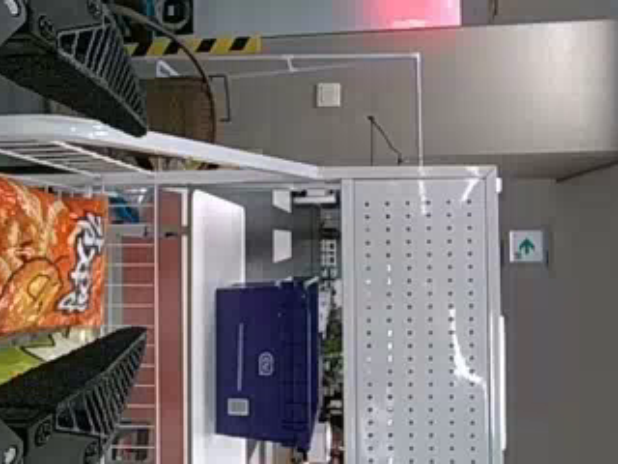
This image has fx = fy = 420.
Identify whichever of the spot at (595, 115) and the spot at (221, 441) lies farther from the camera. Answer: the spot at (595, 115)
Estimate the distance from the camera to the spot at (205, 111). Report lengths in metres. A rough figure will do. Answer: 1.7 m
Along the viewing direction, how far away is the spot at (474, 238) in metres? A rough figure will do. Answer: 0.5 m
